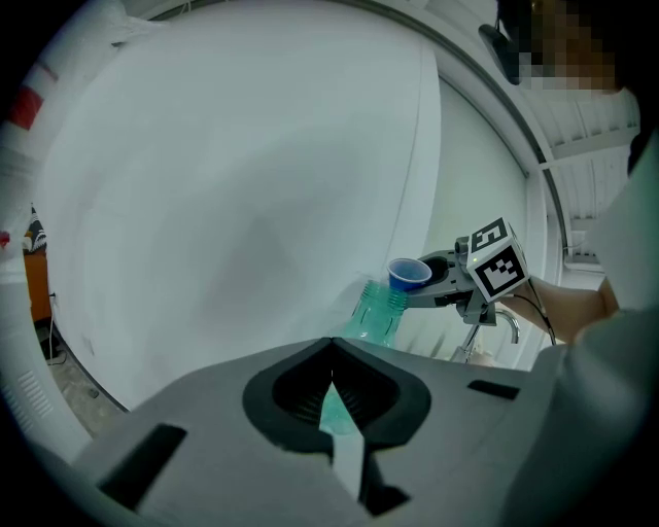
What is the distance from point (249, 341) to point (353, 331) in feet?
0.766

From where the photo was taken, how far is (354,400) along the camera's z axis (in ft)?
0.257

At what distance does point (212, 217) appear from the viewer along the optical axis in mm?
260

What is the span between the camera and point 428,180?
0.337 meters

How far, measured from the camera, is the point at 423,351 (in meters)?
0.535

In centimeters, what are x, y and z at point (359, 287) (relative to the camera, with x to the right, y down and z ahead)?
(6.3, 5.3, 32.0)

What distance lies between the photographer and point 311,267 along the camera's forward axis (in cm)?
30.1

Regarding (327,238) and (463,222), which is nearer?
(327,238)

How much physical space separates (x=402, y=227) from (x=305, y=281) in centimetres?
24.3

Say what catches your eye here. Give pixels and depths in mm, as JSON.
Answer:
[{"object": "cup", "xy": [409, 273], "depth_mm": 260}, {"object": "jar", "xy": [378, 308], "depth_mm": 188}]

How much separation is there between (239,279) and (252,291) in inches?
1.41

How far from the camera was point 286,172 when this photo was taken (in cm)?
27.9

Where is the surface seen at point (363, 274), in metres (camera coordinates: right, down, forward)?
(0.072, 0.025, 0.319)

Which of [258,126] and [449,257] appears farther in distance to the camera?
[258,126]

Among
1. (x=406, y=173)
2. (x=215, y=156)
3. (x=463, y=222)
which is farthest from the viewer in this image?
(x=463, y=222)

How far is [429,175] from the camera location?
33.8 centimetres

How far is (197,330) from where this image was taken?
26.6 cm

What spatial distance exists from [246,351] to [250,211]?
0.964 ft
